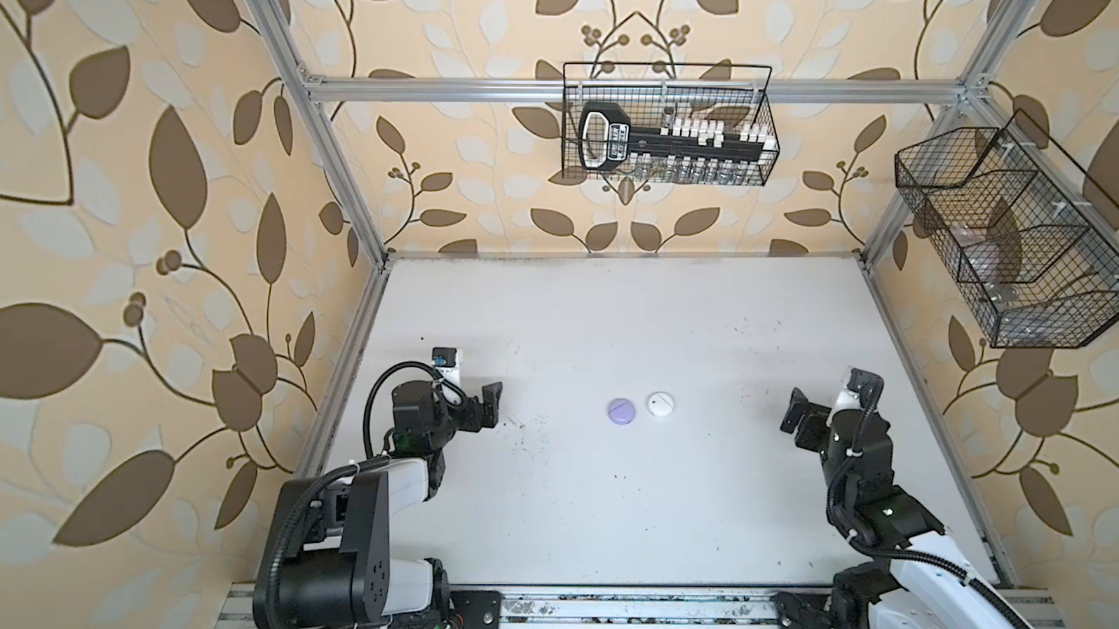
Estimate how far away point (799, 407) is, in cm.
75.6
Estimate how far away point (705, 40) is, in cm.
87.5
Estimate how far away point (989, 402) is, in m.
0.900
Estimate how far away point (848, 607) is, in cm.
65.5
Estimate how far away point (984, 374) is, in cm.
91.6
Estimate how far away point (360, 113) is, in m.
0.990
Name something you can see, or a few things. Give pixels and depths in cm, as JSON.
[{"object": "aluminium frame back bar", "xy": [314, 89], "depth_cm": 93.2}, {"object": "black tool with white parts", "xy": [608, 137], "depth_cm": 84.7}]
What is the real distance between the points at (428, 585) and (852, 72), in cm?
105.5
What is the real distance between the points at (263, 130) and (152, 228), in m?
0.277
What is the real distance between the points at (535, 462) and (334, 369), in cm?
49.6
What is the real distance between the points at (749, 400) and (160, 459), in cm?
91.8
